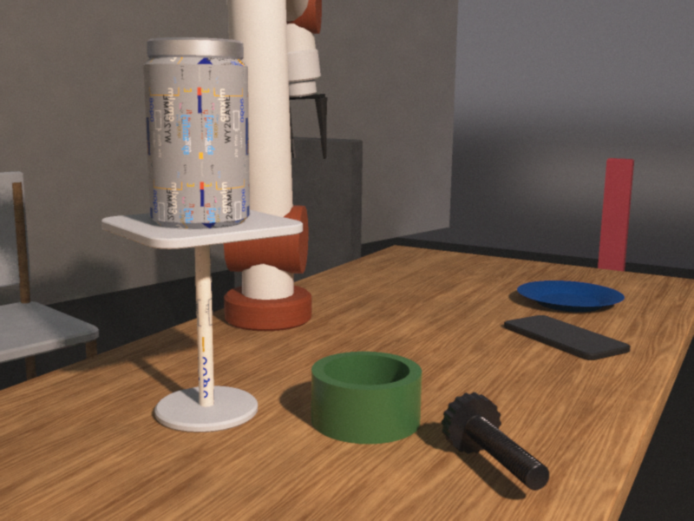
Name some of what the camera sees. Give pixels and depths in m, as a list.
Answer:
- bolt (479, 428): 0.606 m
- phone (567, 337): 0.912 m

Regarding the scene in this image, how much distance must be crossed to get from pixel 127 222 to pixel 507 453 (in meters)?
0.359

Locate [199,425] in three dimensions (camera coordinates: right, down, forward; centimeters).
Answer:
(-12.6, 14.1, 66.1)

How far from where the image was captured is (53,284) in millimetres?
4018

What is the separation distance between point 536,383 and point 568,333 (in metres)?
0.164

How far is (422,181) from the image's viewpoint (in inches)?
242.77

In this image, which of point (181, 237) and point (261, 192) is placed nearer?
point (181, 237)

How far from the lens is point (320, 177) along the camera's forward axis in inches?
88.01

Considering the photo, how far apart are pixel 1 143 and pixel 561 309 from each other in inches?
132.23

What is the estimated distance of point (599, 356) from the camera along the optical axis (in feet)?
2.815

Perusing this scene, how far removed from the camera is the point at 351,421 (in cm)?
64.3

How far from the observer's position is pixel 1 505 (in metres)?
0.543

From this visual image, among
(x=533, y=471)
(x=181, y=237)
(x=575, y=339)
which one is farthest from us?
(x=575, y=339)

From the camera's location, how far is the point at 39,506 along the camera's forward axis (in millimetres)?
542

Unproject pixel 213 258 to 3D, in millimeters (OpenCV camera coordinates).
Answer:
(-817, -13, 4756)

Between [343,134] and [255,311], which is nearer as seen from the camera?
[255,311]

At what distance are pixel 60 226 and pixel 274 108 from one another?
340.9cm

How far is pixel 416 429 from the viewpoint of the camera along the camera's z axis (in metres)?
0.672
